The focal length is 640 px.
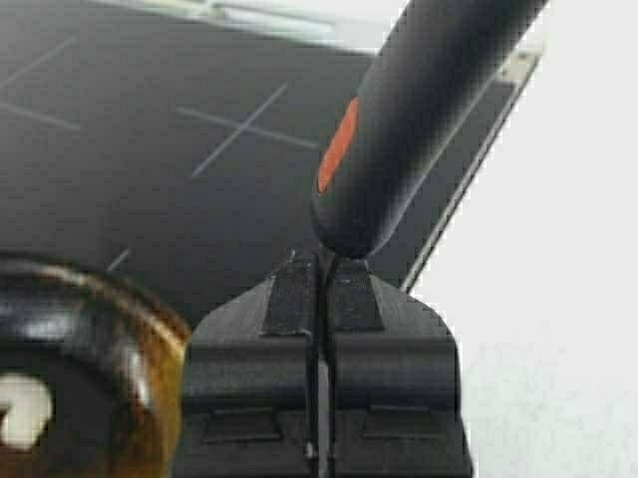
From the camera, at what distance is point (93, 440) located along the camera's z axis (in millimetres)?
313

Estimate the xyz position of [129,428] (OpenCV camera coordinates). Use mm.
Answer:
(-110, 100, 317)

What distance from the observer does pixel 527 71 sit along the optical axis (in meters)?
0.537

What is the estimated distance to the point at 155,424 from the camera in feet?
1.036

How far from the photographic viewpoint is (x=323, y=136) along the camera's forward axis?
0.507 metres

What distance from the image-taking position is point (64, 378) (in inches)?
13.18

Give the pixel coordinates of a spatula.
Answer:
[419, 110]

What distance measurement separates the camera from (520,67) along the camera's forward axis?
21.28 inches

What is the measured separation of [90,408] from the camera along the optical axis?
1.064 feet

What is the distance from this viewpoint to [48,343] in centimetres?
34.9

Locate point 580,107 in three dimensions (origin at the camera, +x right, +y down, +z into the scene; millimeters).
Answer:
(179, -93, 496)
